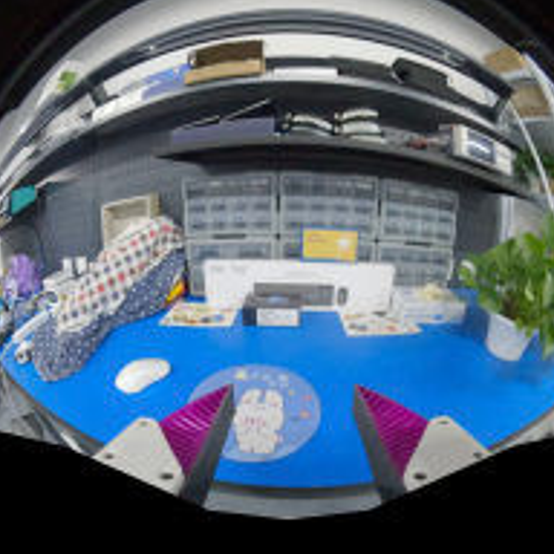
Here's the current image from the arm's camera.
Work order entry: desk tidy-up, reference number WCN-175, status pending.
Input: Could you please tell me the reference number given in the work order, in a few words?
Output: WCN-175
Input: Please report the distance between the lens and the white mouse at pixel (145, 373).
Output: Somewhere near 389 mm.
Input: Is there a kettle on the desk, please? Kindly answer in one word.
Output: No
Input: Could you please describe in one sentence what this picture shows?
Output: A gripper with two purple-lined fingers is held over a blue desk with a white mouse, a round bunny mat, boxes, a patterned cloth item and a potted plant, with clear drawer units and shelves behind.
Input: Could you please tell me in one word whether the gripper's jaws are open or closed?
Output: Open
